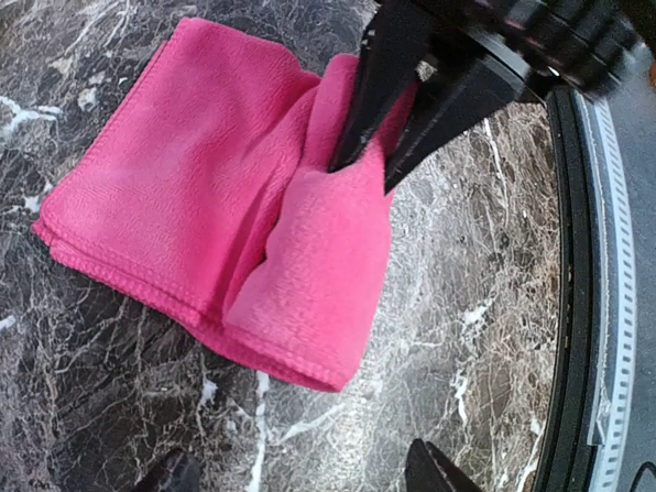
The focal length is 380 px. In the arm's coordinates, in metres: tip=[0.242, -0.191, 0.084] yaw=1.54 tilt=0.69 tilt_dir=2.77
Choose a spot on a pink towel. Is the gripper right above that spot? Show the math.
Pink towel: pixel (201, 206)
Spot straight below the gripper: (258, 419)
Gap right in the picture ≈ -0.028 m
Gap up in the picture ≈ 0.095 m
Picture right, in the arm's axes = (cos(yaw), sin(yaw)) = (cos(1.54), sin(1.54)) = (0.031, 1.000)
Picture up, in the arm's axes = (-sin(yaw), cos(yaw)) = (-1.000, 0.031)
Move = gap right × picture right + gap up × picture up = -0.028 × (0.031, 1.000) + 0.095 × (-1.000, 0.031) = (-0.096, -0.025) m
Goal = tip + move = (0.242, -0.191) + (-0.096, -0.025) = (0.146, -0.216) m
Length of the move = √((-0.096)² + (-0.025)²) = 0.099 m
Lined up (within 0.02 m)? 0.099 ≥ 0.02, so no
